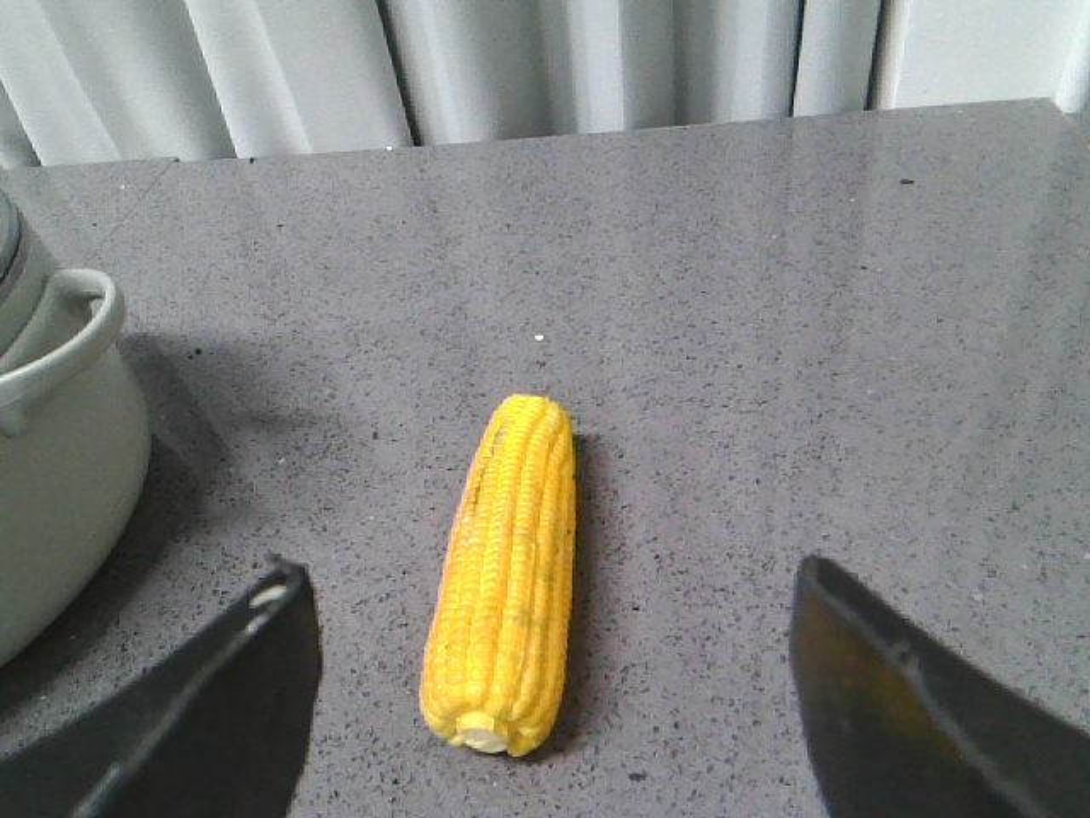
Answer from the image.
> In this wrist photo, which way must the pot near 74,413 be shifted sideways to sit at the horizontal centre?
A: right B: left
A
> From the camera's view, to reach the pot near 74,413, which way must the corn near 498,639 travel horizontally?
A: left B: right
A
> Does the corn near 498,639 need to move down or up in the image so that it reaches the pot near 74,413?
A: up B: down
A
